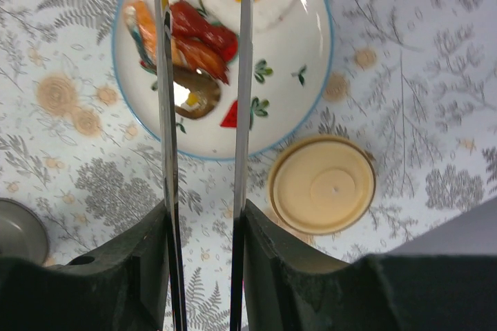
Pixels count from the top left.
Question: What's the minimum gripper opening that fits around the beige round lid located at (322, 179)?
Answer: 11.0 centimeters.

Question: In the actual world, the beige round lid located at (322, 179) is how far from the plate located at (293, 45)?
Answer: 14.0 centimeters.

